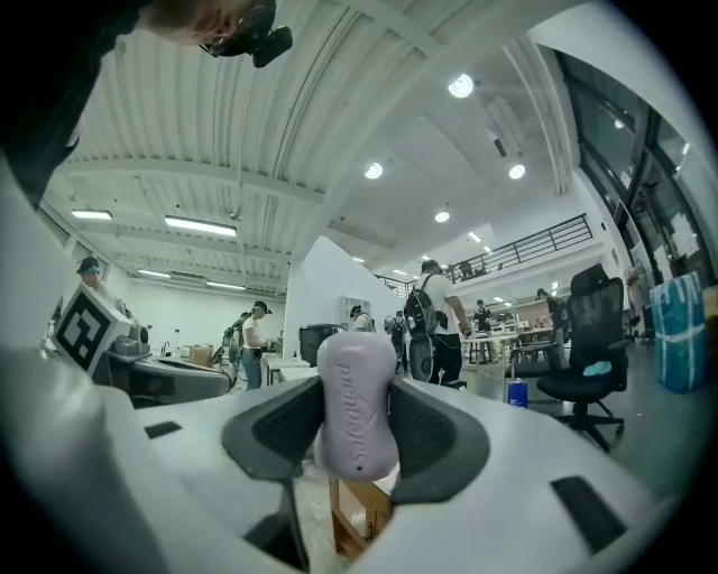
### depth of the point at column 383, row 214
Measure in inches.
213.1

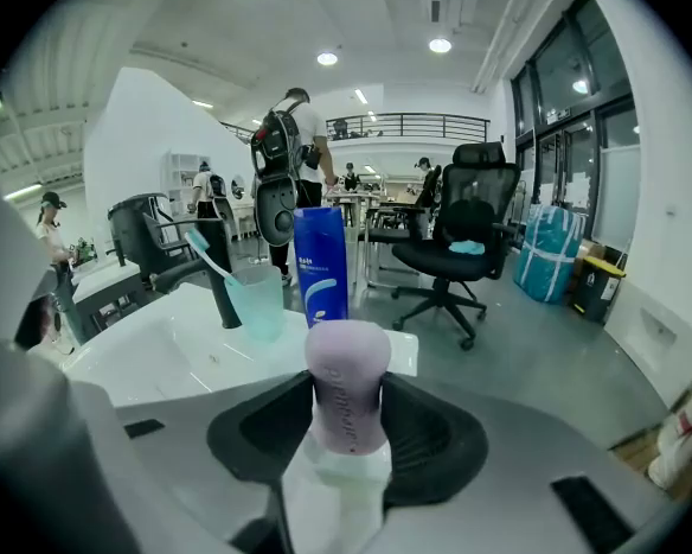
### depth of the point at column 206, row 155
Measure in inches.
95.4

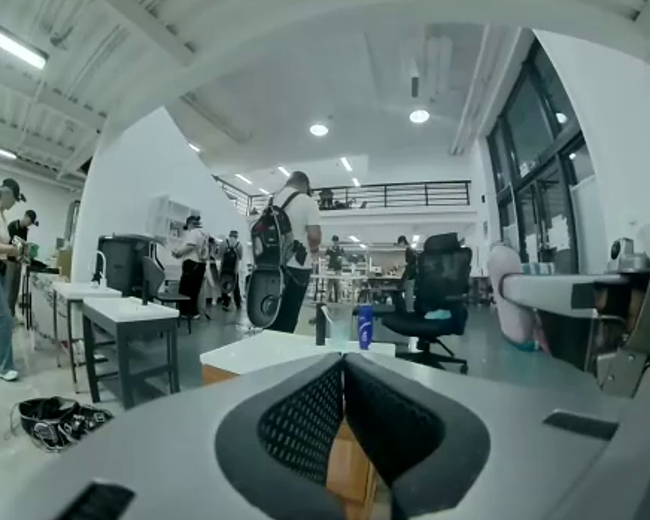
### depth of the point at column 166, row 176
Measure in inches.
118.8

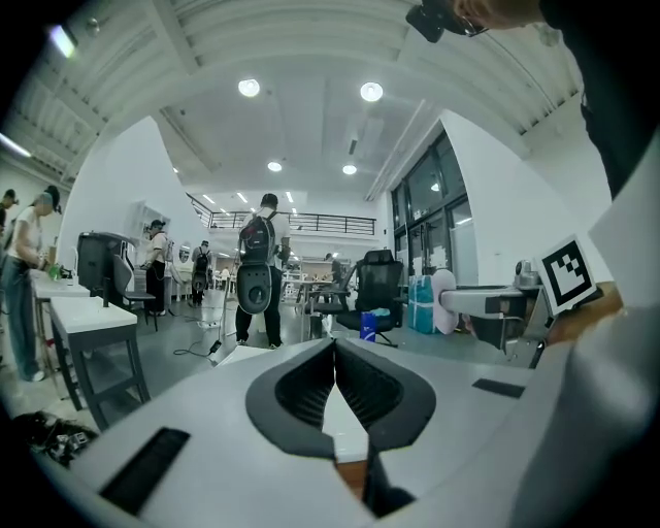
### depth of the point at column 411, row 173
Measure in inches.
169.5

